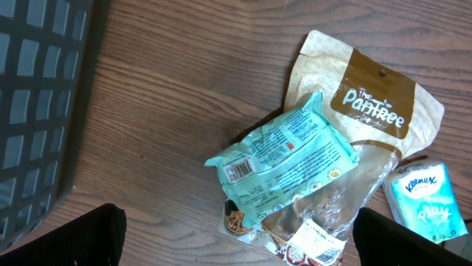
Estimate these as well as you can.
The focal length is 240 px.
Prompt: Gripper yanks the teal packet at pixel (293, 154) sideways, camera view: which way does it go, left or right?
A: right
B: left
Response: B: left

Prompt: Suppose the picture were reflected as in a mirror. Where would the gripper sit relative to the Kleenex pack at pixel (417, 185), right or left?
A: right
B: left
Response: A: right

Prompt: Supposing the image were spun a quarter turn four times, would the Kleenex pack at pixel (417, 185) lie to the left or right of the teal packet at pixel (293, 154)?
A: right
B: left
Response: A: right

